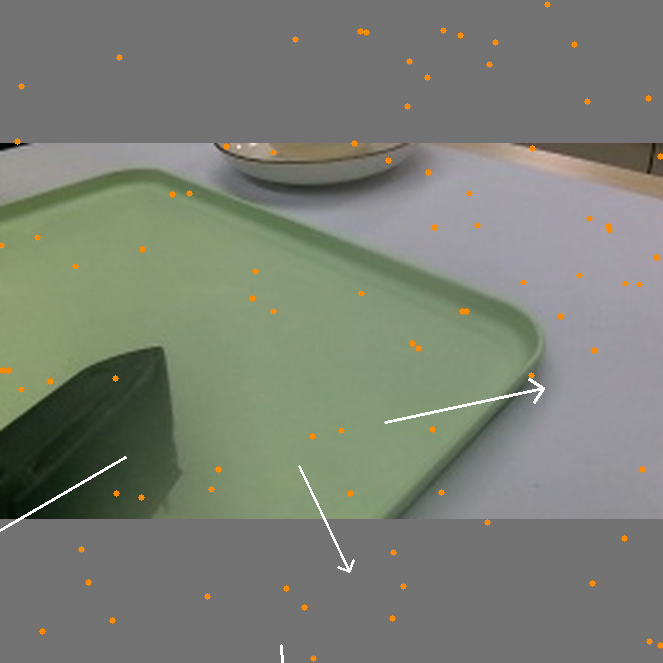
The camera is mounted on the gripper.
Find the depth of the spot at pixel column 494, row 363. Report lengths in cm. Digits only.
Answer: 25.8
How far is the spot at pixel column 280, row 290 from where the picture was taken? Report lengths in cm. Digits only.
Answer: 32.2
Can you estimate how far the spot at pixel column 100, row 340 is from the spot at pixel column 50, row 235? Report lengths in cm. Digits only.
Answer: 14.4
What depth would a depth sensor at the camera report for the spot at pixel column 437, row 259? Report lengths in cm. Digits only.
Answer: 34.6
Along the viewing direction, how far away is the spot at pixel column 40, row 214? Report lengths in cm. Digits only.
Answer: 43.4
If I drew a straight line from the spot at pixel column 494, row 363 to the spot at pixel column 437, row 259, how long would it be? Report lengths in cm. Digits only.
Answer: 10.7
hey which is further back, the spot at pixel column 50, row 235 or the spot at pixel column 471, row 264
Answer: spot at pixel column 50, row 235
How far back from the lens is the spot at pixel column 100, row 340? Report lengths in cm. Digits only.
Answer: 29.9
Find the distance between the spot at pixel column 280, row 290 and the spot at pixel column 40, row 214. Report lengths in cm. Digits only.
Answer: 22.3
